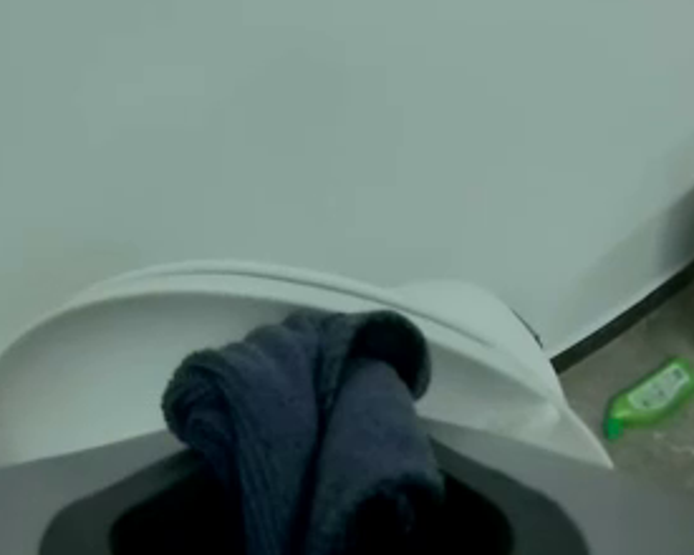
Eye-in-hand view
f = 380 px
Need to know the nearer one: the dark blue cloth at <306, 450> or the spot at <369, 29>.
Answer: The dark blue cloth at <306, 450>, I think.
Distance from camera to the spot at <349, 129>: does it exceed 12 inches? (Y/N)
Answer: Y
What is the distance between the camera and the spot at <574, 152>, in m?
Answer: It's roughly 0.480 metres from the lens.
